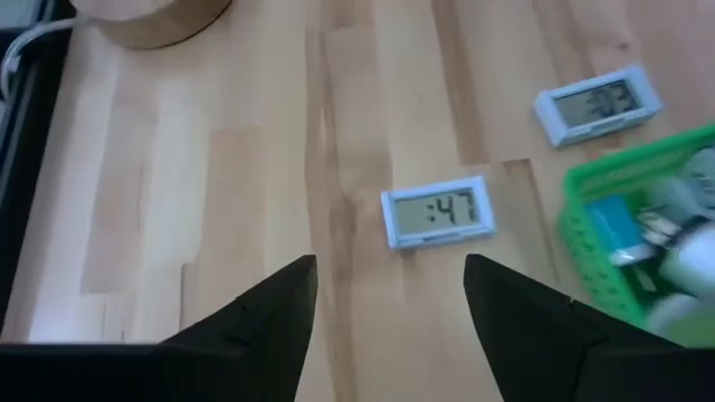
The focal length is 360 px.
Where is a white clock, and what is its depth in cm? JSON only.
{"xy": [607, 104], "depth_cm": 22.0}
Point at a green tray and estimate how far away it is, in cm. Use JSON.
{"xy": [617, 174], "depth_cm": 17.4}
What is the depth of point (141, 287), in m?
0.236
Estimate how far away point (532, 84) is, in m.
0.244
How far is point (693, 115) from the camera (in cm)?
22.1
